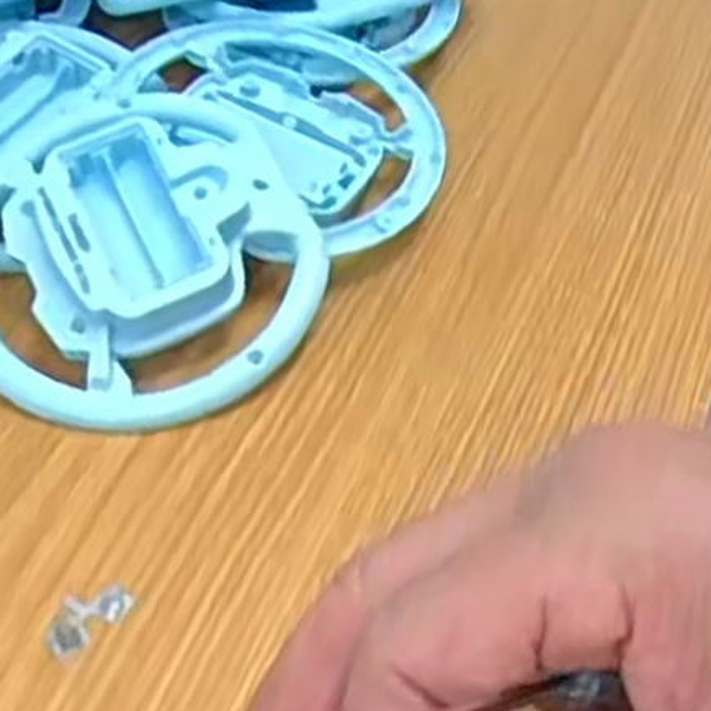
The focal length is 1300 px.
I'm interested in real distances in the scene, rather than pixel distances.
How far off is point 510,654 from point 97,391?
0.564 ft

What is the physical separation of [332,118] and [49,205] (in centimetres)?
10.9

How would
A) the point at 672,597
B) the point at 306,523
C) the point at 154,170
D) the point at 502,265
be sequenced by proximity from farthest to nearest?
1. the point at 502,265
2. the point at 154,170
3. the point at 306,523
4. the point at 672,597

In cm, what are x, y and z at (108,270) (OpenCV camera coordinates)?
(-6.5, -2.3, 34.3)

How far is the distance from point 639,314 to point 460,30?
5.96 inches

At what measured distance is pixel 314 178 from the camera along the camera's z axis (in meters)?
0.398

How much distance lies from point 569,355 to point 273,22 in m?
0.160

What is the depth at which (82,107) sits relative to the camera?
39.8 centimetres

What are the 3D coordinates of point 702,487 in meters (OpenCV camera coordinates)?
(0.054, 0.020, 0.205)

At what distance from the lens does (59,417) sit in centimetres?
34.5

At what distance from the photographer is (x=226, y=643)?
11.82 inches

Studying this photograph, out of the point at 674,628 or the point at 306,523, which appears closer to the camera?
the point at 674,628

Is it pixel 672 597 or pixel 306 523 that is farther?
pixel 306 523

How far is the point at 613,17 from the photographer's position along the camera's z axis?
0.501 metres

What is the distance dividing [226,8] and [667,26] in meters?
0.176

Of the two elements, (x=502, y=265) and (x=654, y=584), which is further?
(x=502, y=265)

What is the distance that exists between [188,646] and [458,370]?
0.363 ft

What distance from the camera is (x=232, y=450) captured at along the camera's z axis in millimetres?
341

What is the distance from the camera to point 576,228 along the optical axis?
41.2cm

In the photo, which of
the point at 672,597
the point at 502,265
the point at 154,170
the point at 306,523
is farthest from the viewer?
the point at 502,265

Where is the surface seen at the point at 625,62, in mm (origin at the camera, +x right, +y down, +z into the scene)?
(102, -110, 480)

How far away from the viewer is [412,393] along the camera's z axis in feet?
1.177

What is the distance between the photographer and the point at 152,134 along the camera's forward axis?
363 millimetres
